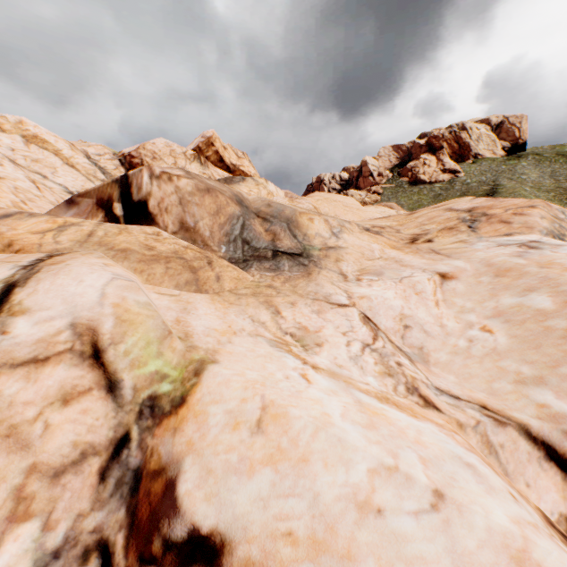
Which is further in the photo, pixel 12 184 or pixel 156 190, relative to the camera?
pixel 12 184

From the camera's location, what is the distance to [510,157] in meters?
72.1

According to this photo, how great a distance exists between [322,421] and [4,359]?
14.6 feet

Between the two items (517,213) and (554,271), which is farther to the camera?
(517,213)

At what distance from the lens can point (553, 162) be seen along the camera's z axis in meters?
65.9

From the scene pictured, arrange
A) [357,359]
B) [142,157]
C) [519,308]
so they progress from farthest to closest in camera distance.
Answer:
[142,157], [519,308], [357,359]

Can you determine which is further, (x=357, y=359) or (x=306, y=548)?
(x=357, y=359)

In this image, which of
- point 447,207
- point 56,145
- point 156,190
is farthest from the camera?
point 56,145

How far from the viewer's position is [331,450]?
3579mm

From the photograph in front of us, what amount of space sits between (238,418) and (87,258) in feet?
17.1

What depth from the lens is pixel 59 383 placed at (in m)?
4.03

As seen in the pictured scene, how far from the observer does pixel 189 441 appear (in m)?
4.09

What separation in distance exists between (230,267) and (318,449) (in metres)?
6.58

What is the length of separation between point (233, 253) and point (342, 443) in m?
7.87

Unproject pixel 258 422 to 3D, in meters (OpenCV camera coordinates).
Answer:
(-0.35, 1.96, 4.05)

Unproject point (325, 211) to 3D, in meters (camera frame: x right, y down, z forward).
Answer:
(3.73, -6.46, 25.65)

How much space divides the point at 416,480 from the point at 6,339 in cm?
566

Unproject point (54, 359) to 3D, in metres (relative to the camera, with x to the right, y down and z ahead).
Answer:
(-3.31, 1.10, 4.13)

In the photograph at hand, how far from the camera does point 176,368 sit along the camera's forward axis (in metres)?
5.05

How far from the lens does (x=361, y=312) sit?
797 cm

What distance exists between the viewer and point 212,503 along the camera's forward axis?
3478mm

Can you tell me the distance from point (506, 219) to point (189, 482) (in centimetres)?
1470

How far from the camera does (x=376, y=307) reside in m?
8.27
